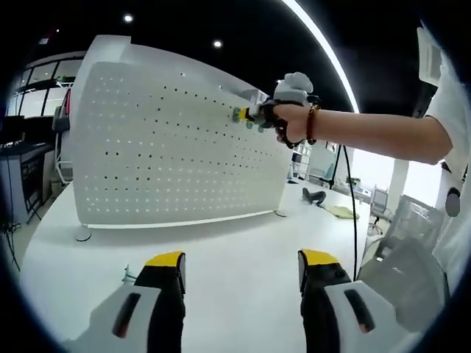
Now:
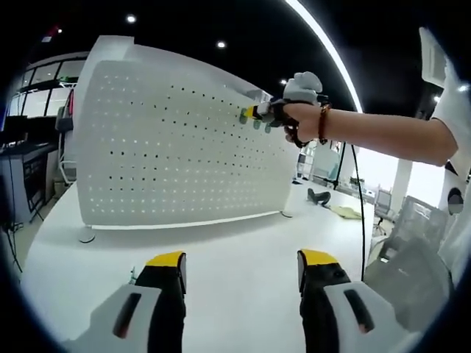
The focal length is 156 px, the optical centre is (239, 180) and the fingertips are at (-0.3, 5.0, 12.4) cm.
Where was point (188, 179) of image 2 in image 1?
[181, 178]
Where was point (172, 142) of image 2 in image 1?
[165, 142]
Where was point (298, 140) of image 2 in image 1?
[288, 141]
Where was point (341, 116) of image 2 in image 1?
[331, 116]
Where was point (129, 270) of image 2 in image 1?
[123, 268]
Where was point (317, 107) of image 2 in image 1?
[306, 108]
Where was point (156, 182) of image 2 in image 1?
[150, 181]
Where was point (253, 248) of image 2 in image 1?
[247, 248]
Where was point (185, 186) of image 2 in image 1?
[178, 185]
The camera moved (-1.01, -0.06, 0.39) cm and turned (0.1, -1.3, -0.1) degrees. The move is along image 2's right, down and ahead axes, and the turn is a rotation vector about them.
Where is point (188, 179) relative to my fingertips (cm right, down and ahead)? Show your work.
Same point in image 1: (181, 178)
Lens distortion: small
Without the rotation = (181, 178) rotated by (-0.1, 1.3, 0.1) degrees = (185, 178)
Disparity in x = 185 - 188 = -3 px, too small to triangulate
Depth by eye ~ 35.8 cm
Right of the camera ~ -12.0 cm
Down from the camera ~ -0.3 cm
From the fingertips = (right, down, depth) - fingertips = (-12.0, -0.3, 35.8) - (-0.3, 5.0, 12.4) = (-11.7, -5.3, 23.4) cm
Would closing now pinch that exact spot? no
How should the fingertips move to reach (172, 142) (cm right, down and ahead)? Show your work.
Same point in image 1: (165, 142)
Lens distortion: small
Without the rotation = (165, 142) rotated by (-0.1, 1.3, 0.1) degrees = (169, 143)
Disparity in x = 169 - 172 = -3 px, too small to triangulate
Depth by eye ~ 30.9 cm
Right of the camera ~ -14.5 cm
Down from the camera ~ -8.2 cm
From the fingertips = (right, down, depth) - fingertips = (-14.5, -8.2, 30.9) - (-0.3, 5.0, 12.4) = (-14.2, -13.2, 18.5) cm
Would closing now pinch that exact spot? no
